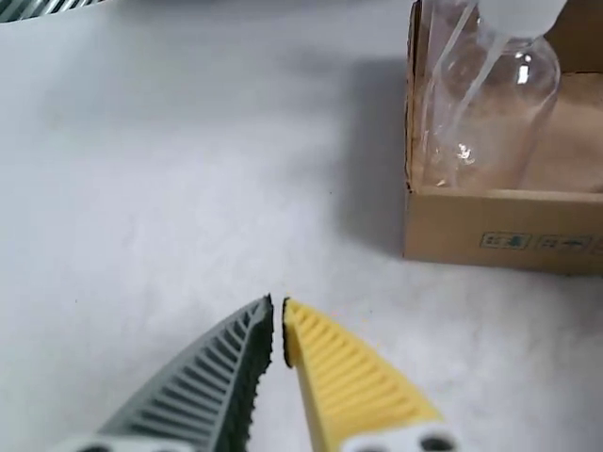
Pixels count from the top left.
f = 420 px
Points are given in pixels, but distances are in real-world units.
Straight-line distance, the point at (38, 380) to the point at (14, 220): 112 mm.
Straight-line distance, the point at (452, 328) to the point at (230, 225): 128 mm.
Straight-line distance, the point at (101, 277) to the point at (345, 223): 136 mm.
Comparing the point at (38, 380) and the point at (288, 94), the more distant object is the point at (288, 94).
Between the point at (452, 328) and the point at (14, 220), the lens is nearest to the point at (452, 328).
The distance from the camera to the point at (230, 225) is 242 mm.
